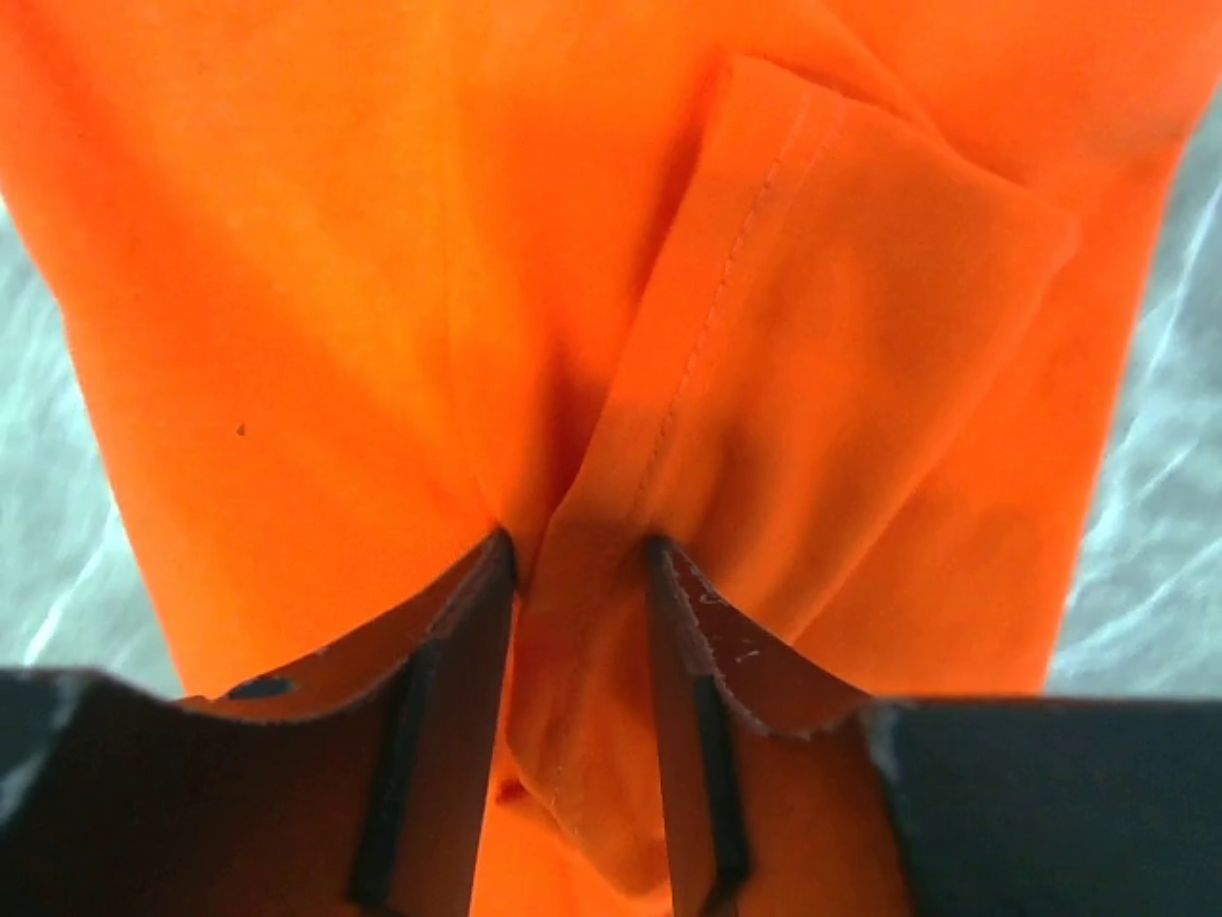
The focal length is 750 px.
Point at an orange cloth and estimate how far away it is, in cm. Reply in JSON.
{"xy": [766, 281], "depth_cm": 13.0}
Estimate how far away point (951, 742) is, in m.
0.032
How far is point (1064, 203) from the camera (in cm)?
12.9
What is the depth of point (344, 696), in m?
0.071
